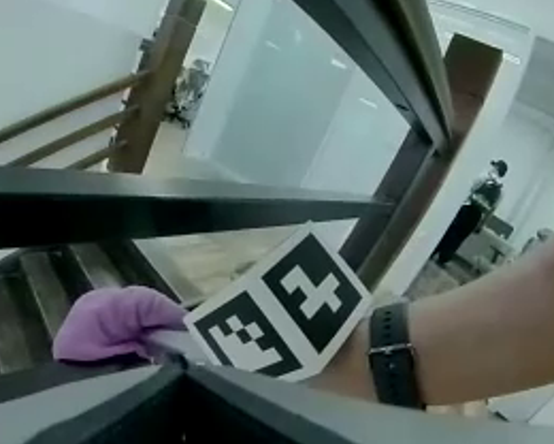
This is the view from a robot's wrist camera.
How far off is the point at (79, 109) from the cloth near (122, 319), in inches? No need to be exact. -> 59 inches.
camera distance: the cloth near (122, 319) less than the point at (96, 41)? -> Yes.
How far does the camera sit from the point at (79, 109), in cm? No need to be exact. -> 134 centimetres.
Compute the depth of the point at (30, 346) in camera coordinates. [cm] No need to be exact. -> 110 centimetres.
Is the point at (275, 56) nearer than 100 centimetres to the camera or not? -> No.
